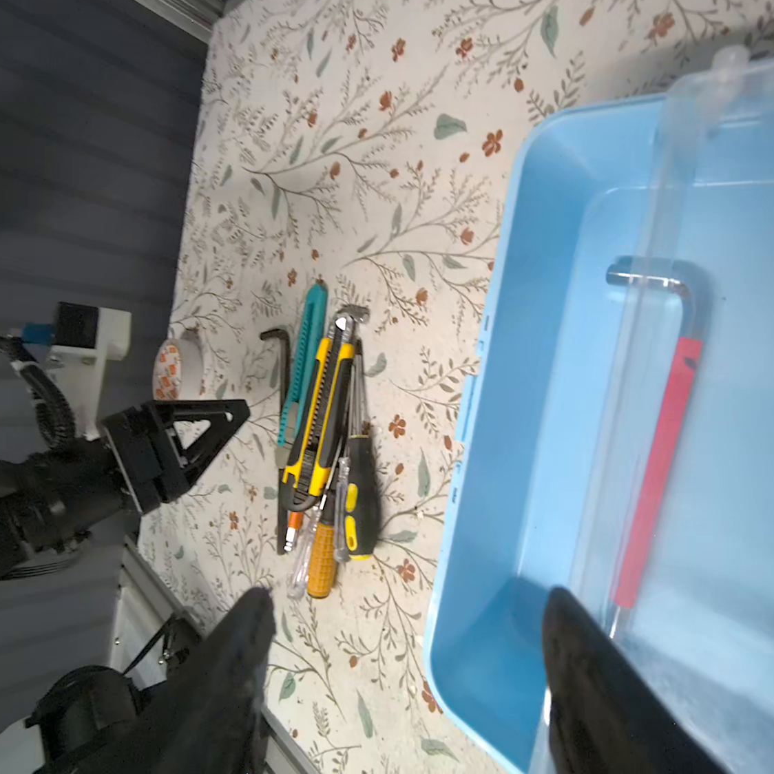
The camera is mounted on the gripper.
Taken left-right from the claw, the light-blue rectangular plastic box at pixel 492,390 is located 4.4 cm right.
